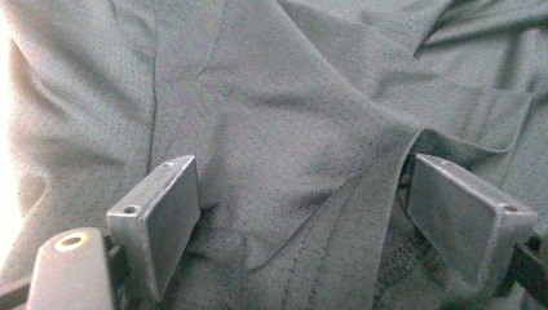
> Can you tell how far the surface at x=438, y=120 is from the camera?
(a) 2.7 in
(b) 4.7 in
b
> Which one's nearer, the surface at x=459, y=128 or the surface at x=451, y=45?
(a) the surface at x=459, y=128
(b) the surface at x=451, y=45
a
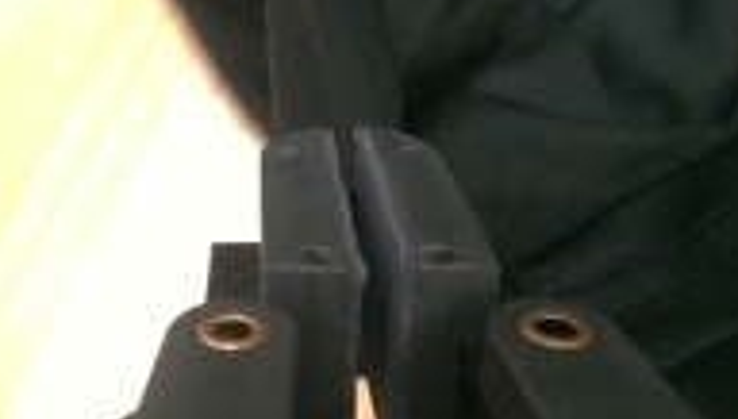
> Can you tell how far the surface at x=182, y=32 is from the camera?
(a) 7.8 in
(b) 11.1 in
a
> Which one's nearer, the surface at x=136, y=190 or the surface at x=297, y=171?
(a) the surface at x=297, y=171
(b) the surface at x=136, y=190
a
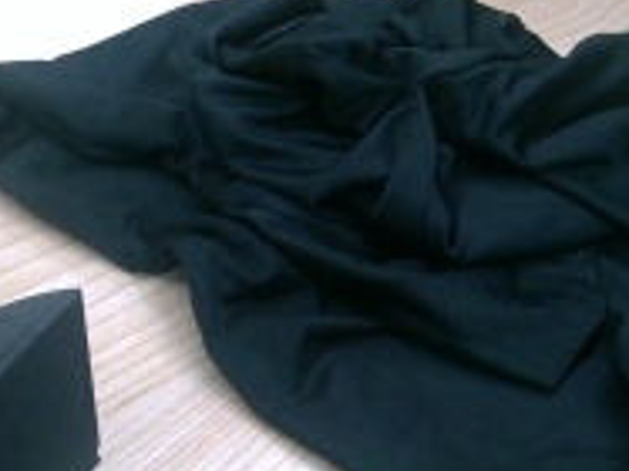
> Can you tell how far the surface at x=149, y=48 is from the camera?
(a) 43.9 in
(b) 23.9 in
(c) 13.0 in
c
> Which one's nearer, the surface at x=415, y=465 or the surface at x=253, y=183?
(a) the surface at x=415, y=465
(b) the surface at x=253, y=183
a
